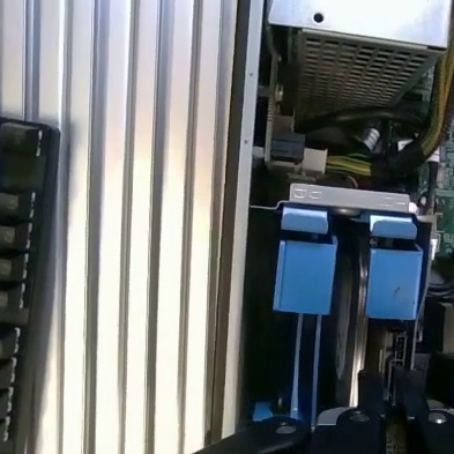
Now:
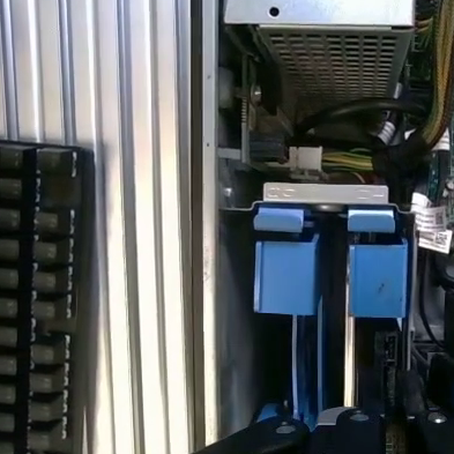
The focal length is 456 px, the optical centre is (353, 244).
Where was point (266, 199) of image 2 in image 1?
[291, 199]
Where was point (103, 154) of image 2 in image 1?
[69, 134]
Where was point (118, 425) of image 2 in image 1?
[67, 425]
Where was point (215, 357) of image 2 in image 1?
[237, 355]
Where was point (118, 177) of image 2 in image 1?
[85, 161]
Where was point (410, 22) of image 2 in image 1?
[445, 44]
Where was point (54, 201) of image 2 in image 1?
[13, 181]
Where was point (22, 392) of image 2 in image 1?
out of view
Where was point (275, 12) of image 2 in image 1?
[319, 18]
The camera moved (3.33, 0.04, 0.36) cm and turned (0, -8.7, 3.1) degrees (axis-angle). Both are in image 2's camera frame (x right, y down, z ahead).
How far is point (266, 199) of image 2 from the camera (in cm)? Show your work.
In image 1: (291, 199)
Lens distortion: small
Corrected for the turn = (291, 199) rotated by (0, 8.7, -3.1) degrees = (358, 201)
Disparity in x = 358 - 266 = 92 px
Pixels from centre = 358 - 353 = 5 px
Depth = (focal length × move right - pixels from centre × move ahead) / disparity = (456 × 3.33 - 5 × 0.36) / 92 = (1518.48 - 1.8) / 92 = 1516.68 / 92 = 16.5 cm
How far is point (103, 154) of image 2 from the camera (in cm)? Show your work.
In image 1: (69, 134)
Lens distortion: small
Corrected for the turn = (69, 134) rotated by (0, 8.7, -3.1) degrees = (152, 155)
Disparity in x = 152 - 103 = 49 px
Pixels from centre = 152 - 353 = -201 px
Depth = (focal length × move right - pixels from centre × move ahead) / disparity = (456 × 3.33 - (-201) × 0.36) / 49 = (1518.48 - (-72.36)) / 49 = 1590.84 / 49 = 32.5 cm
